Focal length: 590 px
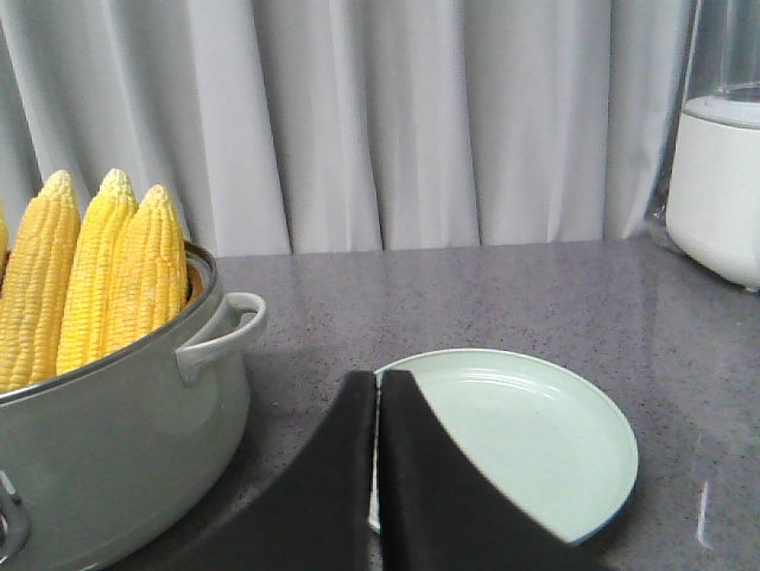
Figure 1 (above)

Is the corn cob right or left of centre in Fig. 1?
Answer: Left.
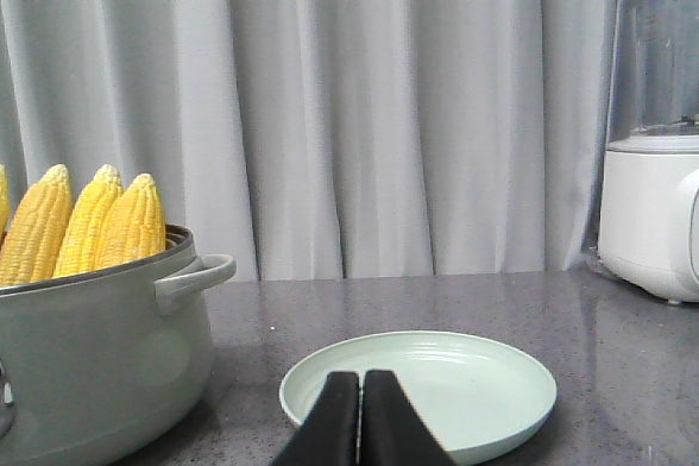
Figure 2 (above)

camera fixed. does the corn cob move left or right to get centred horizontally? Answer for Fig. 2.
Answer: Right.
